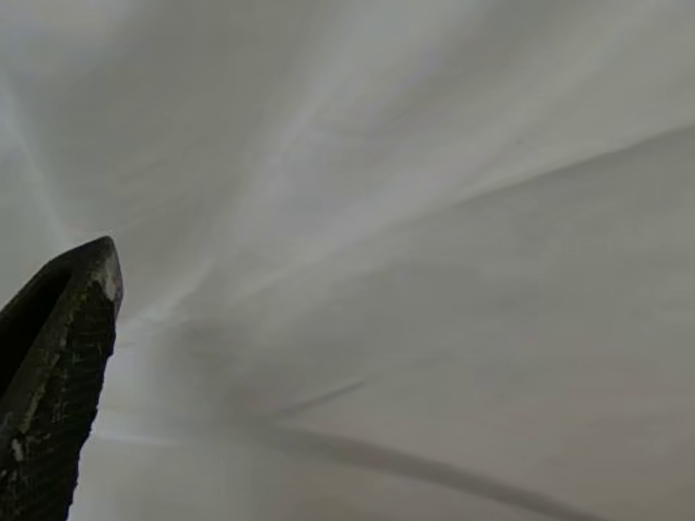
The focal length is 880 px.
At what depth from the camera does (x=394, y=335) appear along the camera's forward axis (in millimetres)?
121

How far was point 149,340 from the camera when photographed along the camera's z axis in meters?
0.139

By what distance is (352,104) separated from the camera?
131 mm

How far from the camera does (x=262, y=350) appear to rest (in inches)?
5.04

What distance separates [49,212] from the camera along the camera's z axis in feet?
0.468

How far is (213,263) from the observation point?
13.7cm

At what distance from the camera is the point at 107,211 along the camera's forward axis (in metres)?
0.141

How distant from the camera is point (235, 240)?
0.135 metres

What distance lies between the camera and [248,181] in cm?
13.7
